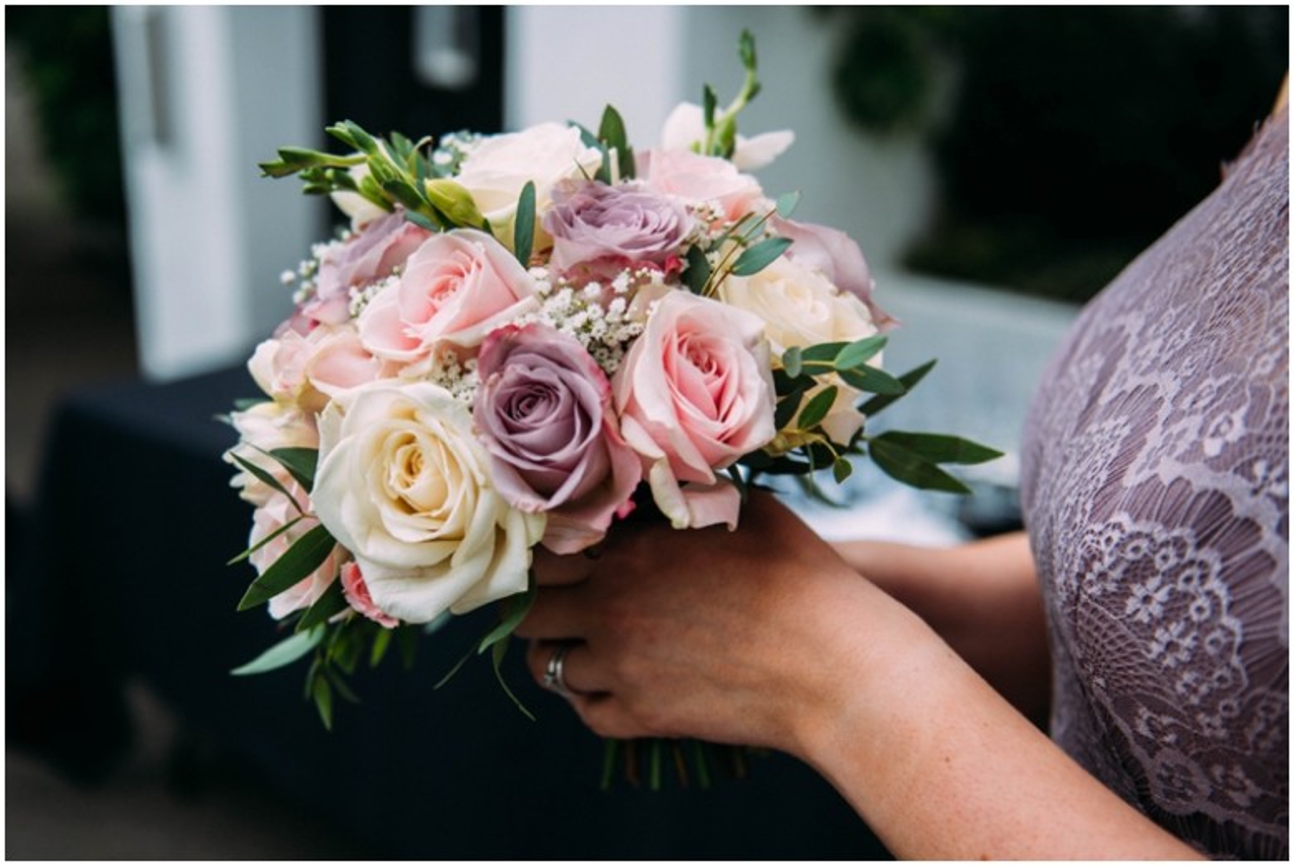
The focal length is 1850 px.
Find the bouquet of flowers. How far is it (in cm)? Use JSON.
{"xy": [539, 367], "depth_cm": 58.9}
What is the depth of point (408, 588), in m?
0.599
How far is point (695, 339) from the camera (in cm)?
60.4
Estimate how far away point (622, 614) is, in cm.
67.0
